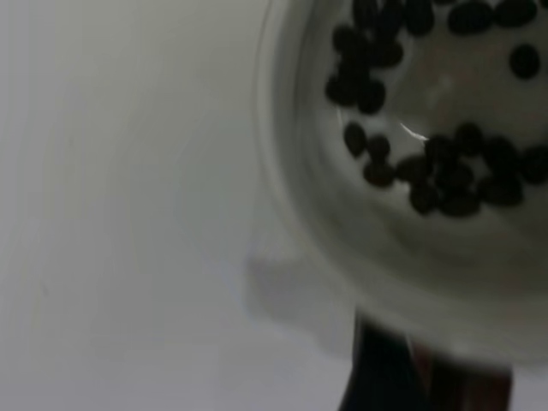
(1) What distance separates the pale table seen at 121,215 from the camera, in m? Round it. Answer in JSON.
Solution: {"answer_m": 0.22}
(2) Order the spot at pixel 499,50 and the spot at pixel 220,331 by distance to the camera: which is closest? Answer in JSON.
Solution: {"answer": "spot at pixel 499,50"}
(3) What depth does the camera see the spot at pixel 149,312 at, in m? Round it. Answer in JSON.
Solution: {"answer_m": 0.22}
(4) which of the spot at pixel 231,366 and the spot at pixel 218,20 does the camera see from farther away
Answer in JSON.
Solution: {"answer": "spot at pixel 231,366"}
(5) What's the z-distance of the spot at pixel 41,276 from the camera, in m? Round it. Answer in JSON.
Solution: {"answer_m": 0.23}
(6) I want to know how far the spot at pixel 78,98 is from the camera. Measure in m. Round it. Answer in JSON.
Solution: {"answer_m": 0.21}
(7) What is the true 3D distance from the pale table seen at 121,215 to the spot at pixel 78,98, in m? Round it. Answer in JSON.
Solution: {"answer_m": 0.05}
